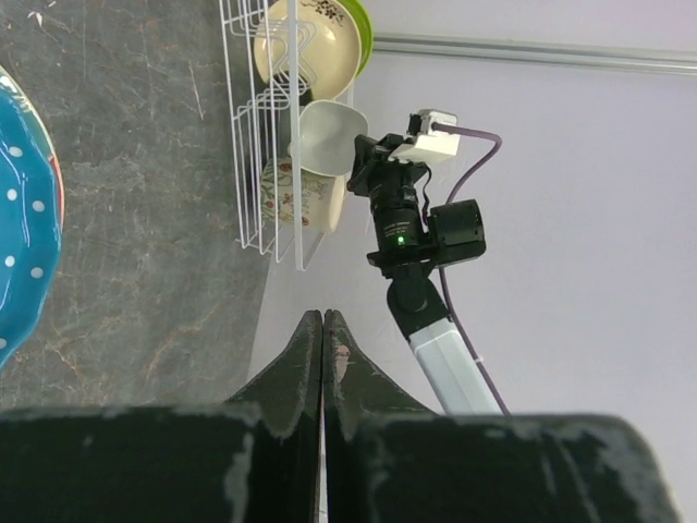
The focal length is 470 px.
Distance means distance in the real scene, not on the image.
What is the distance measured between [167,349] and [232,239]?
0.200 m

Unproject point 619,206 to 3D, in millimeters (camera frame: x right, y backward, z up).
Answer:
(470, -835, 96)

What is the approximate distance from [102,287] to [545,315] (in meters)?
0.702

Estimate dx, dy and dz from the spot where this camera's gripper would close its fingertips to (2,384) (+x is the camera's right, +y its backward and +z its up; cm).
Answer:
(-24.7, -18.4, -7.1)

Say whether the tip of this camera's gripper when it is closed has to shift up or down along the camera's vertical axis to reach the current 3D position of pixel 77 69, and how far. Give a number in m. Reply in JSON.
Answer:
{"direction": "up", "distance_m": 0.169}

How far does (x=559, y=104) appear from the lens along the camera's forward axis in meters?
0.879

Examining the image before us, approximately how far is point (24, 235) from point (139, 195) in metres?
0.165

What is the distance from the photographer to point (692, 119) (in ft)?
2.729

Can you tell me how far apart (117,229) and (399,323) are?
1.011 feet

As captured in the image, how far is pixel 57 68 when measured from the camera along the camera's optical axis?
0.338 metres

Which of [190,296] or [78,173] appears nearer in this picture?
[78,173]

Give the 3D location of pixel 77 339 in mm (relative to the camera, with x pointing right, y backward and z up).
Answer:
(-240, -404, -69)

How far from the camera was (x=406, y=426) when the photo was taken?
0.032m

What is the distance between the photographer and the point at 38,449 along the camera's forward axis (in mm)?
30

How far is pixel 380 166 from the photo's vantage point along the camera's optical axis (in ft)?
1.864

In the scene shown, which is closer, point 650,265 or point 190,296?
point 190,296

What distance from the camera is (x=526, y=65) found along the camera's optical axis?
89.9 centimetres

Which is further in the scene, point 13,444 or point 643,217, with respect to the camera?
point 643,217

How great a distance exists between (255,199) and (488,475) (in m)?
0.699

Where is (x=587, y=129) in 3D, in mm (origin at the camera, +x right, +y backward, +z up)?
(430, -863, 239)

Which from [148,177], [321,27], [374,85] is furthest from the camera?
[374,85]

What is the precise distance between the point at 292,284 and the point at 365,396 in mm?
825

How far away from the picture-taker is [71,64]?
0.351 metres

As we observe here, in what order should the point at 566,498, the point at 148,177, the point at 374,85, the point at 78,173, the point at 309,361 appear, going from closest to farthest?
the point at 566,498 → the point at 309,361 → the point at 78,173 → the point at 148,177 → the point at 374,85

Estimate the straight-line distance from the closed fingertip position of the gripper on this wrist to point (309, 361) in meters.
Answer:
0.050

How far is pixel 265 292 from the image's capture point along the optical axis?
2.873 feet

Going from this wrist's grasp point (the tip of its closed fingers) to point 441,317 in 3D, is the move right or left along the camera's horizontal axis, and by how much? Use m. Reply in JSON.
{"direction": "right", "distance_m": 0.110}
